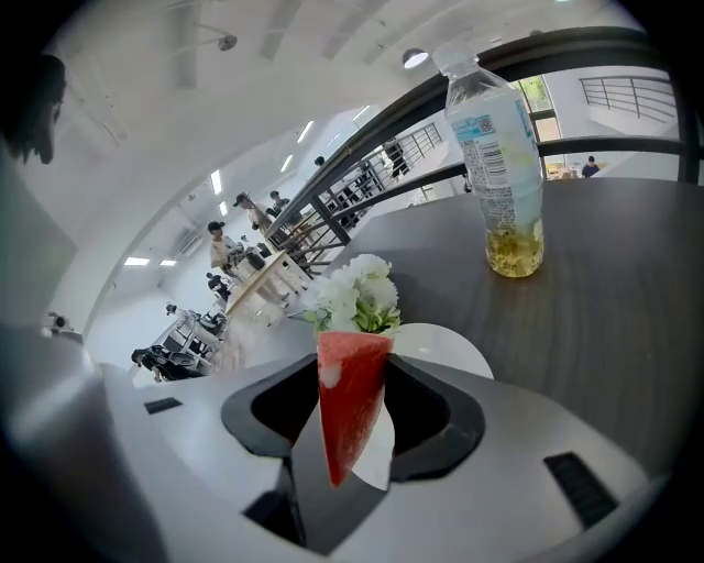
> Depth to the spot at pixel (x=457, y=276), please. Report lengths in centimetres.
about 18.5 cm
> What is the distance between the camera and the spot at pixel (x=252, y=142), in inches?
about 70.1 in
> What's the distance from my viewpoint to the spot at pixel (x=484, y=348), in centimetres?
about 11.3 cm
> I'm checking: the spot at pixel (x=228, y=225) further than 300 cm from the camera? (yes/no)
yes
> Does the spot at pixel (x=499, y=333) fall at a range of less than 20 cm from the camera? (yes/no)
yes
